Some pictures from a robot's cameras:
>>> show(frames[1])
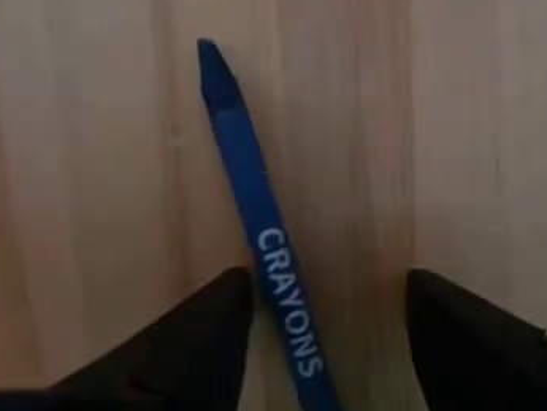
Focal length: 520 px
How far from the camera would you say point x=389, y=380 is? 10.7 cm
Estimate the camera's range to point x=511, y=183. 10.3 cm
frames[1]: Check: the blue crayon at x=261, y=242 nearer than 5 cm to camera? nope
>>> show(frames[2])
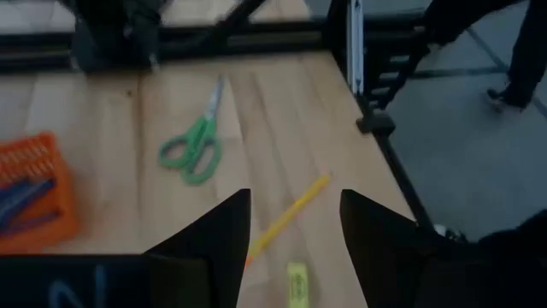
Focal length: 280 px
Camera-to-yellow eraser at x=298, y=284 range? 29.6 cm
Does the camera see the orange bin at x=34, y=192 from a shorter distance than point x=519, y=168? yep
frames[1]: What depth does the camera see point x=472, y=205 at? 10.3 cm
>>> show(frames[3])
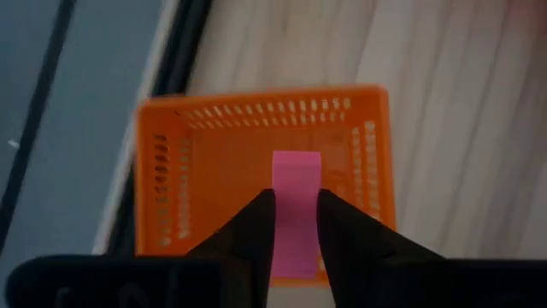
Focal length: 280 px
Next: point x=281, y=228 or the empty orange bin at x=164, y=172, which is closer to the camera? point x=281, y=228
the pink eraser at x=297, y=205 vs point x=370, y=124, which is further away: point x=370, y=124
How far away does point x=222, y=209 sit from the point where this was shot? 21.5 cm
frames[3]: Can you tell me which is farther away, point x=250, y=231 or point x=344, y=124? point x=344, y=124
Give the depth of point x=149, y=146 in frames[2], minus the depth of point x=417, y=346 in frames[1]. 27.1 cm
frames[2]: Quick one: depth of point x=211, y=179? 35.3 cm
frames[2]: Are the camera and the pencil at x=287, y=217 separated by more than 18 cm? yep
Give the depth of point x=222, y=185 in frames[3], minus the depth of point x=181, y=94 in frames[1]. 11.6 cm
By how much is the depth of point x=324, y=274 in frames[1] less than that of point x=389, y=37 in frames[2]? 41.9 cm
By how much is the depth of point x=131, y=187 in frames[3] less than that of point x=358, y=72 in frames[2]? 24.9 cm
